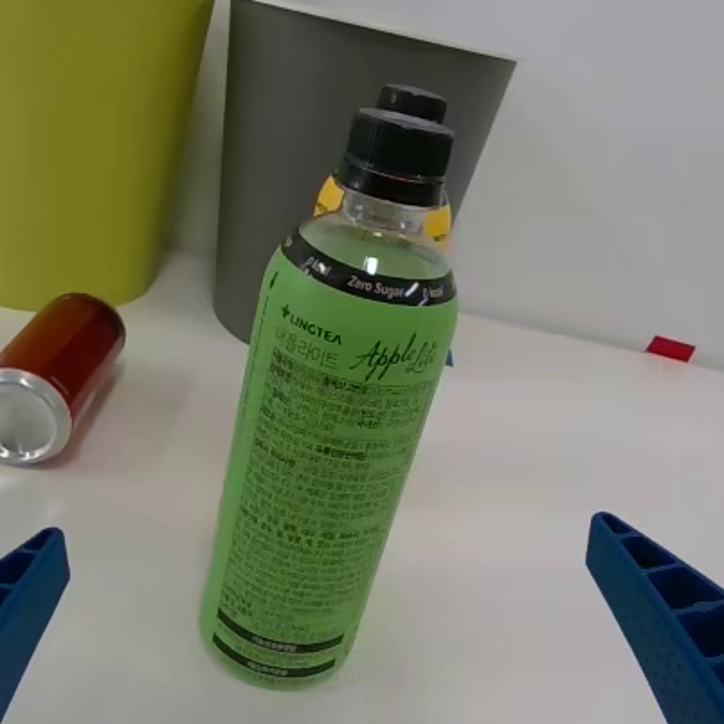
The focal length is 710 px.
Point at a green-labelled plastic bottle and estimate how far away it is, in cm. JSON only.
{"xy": [346, 424], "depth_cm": 20.9}
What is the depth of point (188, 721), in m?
0.25
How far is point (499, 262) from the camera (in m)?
0.65
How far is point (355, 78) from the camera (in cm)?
40.2
